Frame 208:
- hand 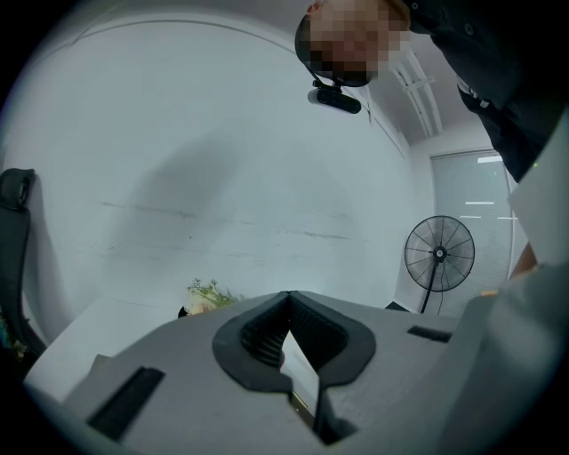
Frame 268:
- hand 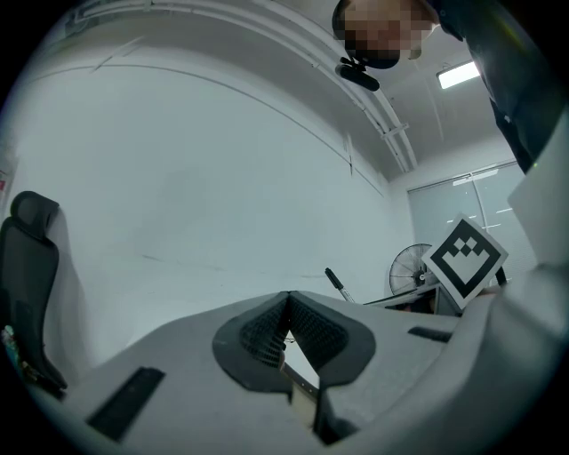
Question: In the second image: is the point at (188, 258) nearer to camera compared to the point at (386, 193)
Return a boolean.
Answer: true

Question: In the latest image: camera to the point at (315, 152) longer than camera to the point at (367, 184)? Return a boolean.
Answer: false

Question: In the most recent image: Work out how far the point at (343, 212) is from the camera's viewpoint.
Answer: roughly 105.3 centimeters

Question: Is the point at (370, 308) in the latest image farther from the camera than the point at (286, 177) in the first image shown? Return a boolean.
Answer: false

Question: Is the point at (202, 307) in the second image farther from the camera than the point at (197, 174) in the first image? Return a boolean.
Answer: true

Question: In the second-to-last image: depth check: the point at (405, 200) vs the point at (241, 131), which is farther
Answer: the point at (405, 200)

